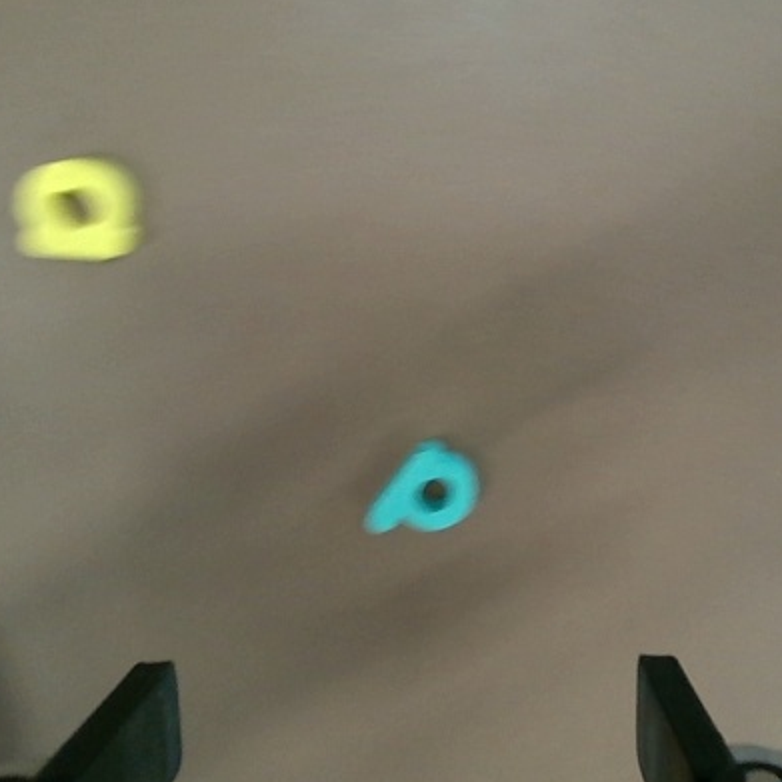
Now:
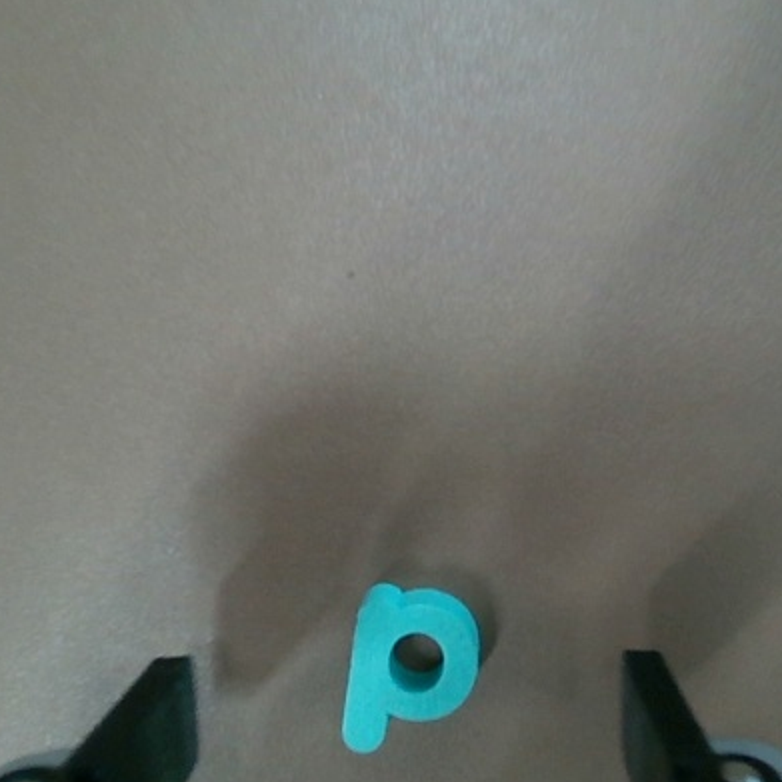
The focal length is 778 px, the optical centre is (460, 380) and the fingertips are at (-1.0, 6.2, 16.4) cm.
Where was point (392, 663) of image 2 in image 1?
[414, 493]
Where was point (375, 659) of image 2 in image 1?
[402, 488]
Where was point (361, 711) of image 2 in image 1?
[381, 514]
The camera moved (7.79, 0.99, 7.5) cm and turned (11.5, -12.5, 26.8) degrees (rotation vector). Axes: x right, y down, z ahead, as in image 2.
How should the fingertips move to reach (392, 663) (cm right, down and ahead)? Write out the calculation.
Match in image 1: (414, 493)
Lens distortion: small
Corrected for the turn = (414, 493) rotated by (-11.5, 12.5, -26.8) degrees = (680, 627)
Shift in x = 680 - 392 = 288 px
Pixels from centre = 680 - 460 = 220 px
Depth = (focal length * move right - pixels from centre * move ahead) / shift = (778 * 7.79 - 220 * 7.5) / 288 = (6060.62 - 1650) / 288 = 4410.62 / 288 = 15.3 cm
Right of the camera = (x - centre x) * depth / focal length = (392 - 460) * 15.3 / 778 = -1.3 cm
Down from the camera = (y - centre y) * depth / focal length = (663 - 380) * 15.3 / 778 = 5.6 cm
From the fingertips = (right, down, depth) - fingertips = (-1.3, 5.6, 15.3) - (-1.0, 6.2, 16.4) = (-0.3, -0.6, -1.1) cm
If I closed now, would that point be between the fingertips? yes
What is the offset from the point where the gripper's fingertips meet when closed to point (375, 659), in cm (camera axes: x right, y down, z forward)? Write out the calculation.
Match in image 1: (402, 488)
Lens distortion: small
Corrected for the turn = (402, 488) rotated by (-11.5, 12.5, -26.8) degrees = (665, 627)
Shift in x = 665 - 375 = 290 px
Pixels from centre = 665 - 460 = 205 px
Depth = (focal length * move right - pixels from centre * move ahead) / shift = (778 * 7.79 - 205 * 7.5) / 290 = (6060.62 - 1537.5) / 290 = 4523.12 / 290 = 15.6 cm
Right of the camera = (x - centre x) * depth / focal length = (375 - 460) * 15.6 / 778 = -1.7 cm
Down from the camera = (y - centre y) * depth / focal length = (659 - 380) * 15.6 / 778 = 5.6 cm
From the fingertips = (right, down, depth) - fingertips = (-1.7, 5.6, 15.6) - (-1.0, 6.2, 16.4) = (-0.7, -0.6, -0.8) cm
If I closed now, would that point be between the fingertips? yes
